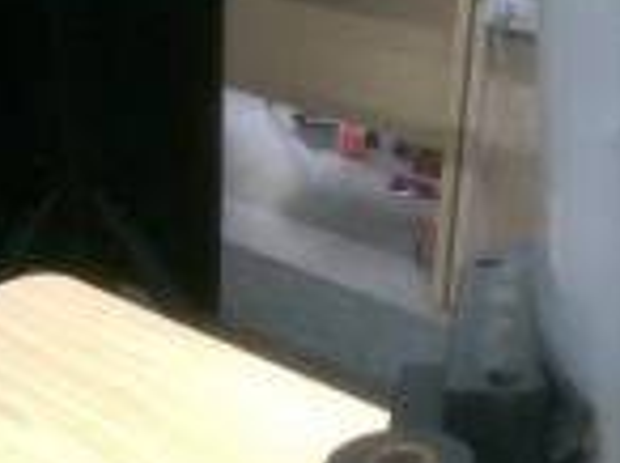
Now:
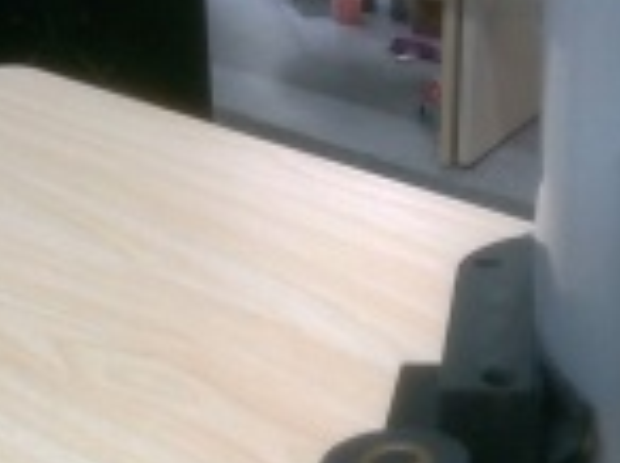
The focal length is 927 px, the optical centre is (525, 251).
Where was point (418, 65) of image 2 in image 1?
[416, 203]
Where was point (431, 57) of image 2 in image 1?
[429, 197]
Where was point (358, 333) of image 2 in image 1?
out of view
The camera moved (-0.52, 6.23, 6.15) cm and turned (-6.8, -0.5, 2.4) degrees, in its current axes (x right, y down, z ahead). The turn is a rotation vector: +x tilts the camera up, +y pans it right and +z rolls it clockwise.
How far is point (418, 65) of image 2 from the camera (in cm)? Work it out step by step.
Same point in image 1: (416, 203)
Lens distortion: small
Without the rotation = (416, 203) rotated by (6.8, 0.5, -2.4) degrees = (419, 96)
Parallax in y = 96 − 65 = 31 px
Pixels from centre = 96 − 251 = -155 px
Depth = (focal length × move down − pixels from centre × move ahead) / parallax = (927 × 6.23 − (-155) × 6.15) / 31 = (5775.21 − (-953.25)) / 31 = 6728.46 / 31 = 217.0 cm
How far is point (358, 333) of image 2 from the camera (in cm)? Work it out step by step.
Same point in image 1: out of view, so can't triangulate
Estimated depth ≈ 33.5 cm
